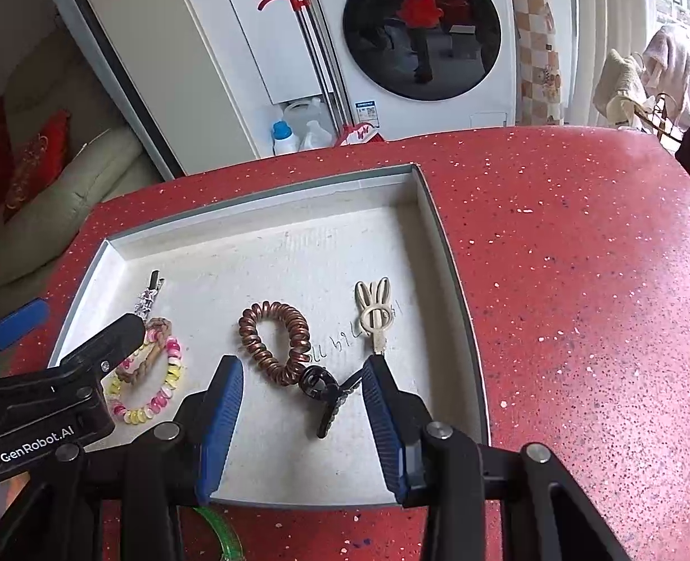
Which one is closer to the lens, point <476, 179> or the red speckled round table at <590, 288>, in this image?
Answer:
red speckled round table at <590, 288>
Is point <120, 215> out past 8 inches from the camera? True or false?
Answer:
true
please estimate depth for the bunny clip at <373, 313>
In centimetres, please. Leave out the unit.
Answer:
20
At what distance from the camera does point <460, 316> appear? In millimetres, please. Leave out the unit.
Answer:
170
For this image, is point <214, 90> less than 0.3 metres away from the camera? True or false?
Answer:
false
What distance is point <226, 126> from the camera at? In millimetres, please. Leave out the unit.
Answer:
855
